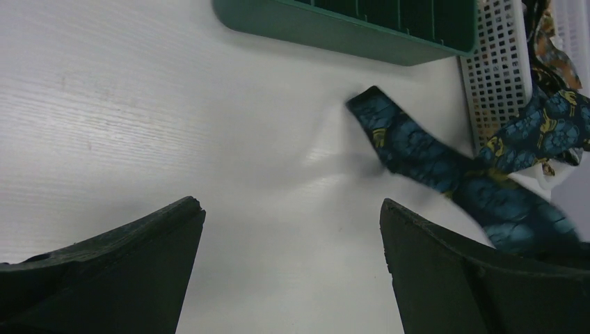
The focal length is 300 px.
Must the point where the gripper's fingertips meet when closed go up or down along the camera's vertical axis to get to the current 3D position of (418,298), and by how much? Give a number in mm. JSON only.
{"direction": "down", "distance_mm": 26}

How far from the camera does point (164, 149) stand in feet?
0.816

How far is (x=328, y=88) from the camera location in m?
0.342

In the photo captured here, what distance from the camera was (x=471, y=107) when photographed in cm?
48.9

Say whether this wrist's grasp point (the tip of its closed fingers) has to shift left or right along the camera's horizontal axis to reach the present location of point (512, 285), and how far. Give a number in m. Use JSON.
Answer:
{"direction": "right", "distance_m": 0.044}

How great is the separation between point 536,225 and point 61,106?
0.335 metres

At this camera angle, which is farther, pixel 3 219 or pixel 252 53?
pixel 252 53

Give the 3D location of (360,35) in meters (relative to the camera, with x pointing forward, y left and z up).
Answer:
(0.289, -0.059, 0.129)

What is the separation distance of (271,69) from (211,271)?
0.660ft

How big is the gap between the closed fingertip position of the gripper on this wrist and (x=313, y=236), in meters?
0.192

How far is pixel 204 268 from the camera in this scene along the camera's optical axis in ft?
0.878

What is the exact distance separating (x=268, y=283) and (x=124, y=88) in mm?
218

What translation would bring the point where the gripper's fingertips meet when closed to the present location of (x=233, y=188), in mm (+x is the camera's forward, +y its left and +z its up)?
(132, 57, 0)

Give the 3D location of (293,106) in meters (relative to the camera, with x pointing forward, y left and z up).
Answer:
(0.317, 0.006, 0.067)

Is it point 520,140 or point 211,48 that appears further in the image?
point 520,140

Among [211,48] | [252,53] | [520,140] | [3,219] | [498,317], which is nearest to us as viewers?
[498,317]

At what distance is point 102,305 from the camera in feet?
0.249

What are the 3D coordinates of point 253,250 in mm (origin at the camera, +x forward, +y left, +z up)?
(293, 44, -77)

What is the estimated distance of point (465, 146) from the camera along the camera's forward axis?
0.499 metres

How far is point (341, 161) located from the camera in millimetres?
353

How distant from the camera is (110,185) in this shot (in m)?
0.228

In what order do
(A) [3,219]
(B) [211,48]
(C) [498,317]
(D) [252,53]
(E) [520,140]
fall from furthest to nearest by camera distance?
(E) [520,140] > (D) [252,53] > (B) [211,48] > (A) [3,219] > (C) [498,317]

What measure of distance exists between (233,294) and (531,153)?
1.309 ft

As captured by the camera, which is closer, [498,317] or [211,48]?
[498,317]

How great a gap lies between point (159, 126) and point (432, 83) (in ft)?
1.265

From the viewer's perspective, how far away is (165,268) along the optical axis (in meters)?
0.110

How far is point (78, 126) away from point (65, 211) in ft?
0.202
